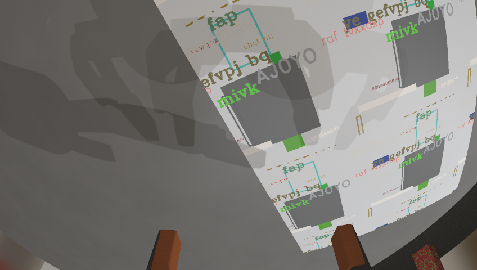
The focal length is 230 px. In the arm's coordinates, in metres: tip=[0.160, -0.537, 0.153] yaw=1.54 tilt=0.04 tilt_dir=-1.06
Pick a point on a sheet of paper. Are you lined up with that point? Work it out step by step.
Sheet of paper: pixel (339, 100)
Where the gripper would land: (256, 175)
Gap right in the picture ≈ 0.051 m
Gap up in the picture ≈ 0.063 m
Picture right, in the arm's axes = (cos(yaw), sin(yaw)) = (cos(1.54), sin(1.54)) = (0.031, 1.000)
Picture up, in the arm's axes = (-sin(yaw), cos(yaw)) = (-1.000, 0.031)
Move = gap right × picture right + gap up × picture up = 0.051 × (0.031, 1.000) + 0.063 × (-1.000, 0.031) = (-0.061, 0.053) m
Goal = tip + move = (0.160, -0.537) + (-0.061, 0.053) = (0.099, -0.484) m
Length of the move = √((-0.061)² + 0.053²) = 0.081 m
Lined up (within 0.02 m)? 0.081 ≥ 0.02, so no
